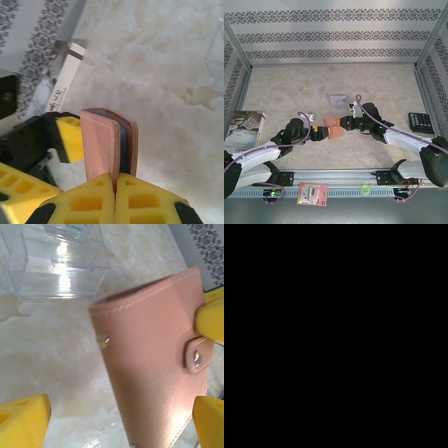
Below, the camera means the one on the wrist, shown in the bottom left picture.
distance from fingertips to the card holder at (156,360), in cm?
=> 2.9 cm
